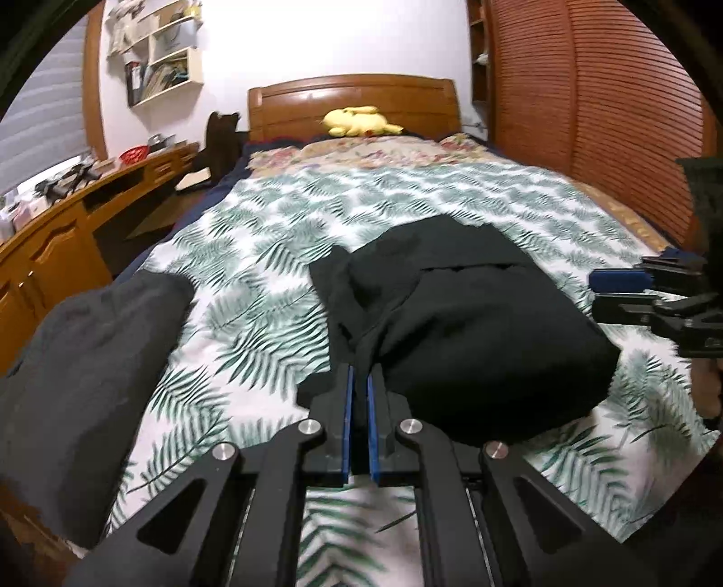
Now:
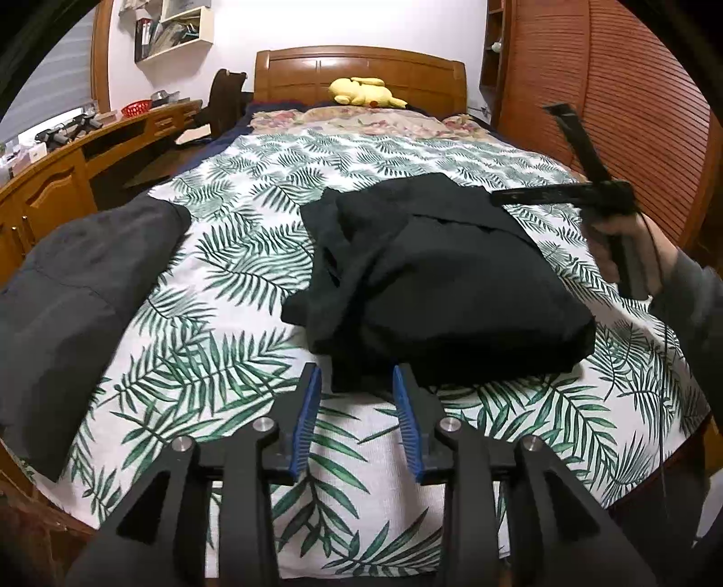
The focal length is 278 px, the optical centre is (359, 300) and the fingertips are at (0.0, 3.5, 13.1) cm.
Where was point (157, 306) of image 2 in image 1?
[171, 389]
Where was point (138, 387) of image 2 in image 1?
[165, 479]
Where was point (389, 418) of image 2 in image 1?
[405, 505]
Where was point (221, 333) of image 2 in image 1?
[238, 423]
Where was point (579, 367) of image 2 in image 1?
[594, 415]
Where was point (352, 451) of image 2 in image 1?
[372, 539]
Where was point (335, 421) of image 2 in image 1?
[355, 512]
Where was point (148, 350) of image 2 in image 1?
[169, 440]
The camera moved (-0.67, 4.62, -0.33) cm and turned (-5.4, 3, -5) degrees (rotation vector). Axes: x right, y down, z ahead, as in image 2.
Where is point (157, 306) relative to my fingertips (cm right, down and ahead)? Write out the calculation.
Same point in image 1: (171, 389)
Lens distortion: too large to triangulate
Estimated depth ≈ 22.2 cm
Right of the camera ≈ -20.0 cm
Down from the camera ≈ 0.6 cm
From the fingertips = (right, down, depth) − fingertips = (-20.0, 0.6, 22.2) − (0.0, 3.5, 13.1) = (-20.0, -2.9, 9.1) cm
Between the fingers? no
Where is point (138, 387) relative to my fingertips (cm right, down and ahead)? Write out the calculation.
Same point in image 1: (165, 479)
Lens distortion: too large to triangulate
Estimated depth ≈ 15.3 cm
Right of the camera ≈ -16.6 cm
Down from the camera ≈ 6.6 cm
From the fingertips = (right, down, depth) − fingertips = (-16.6, 6.6, 15.3) − (0.0, 3.5, 13.1) = (-16.6, 3.1, 2.2) cm
Between the fingers? no
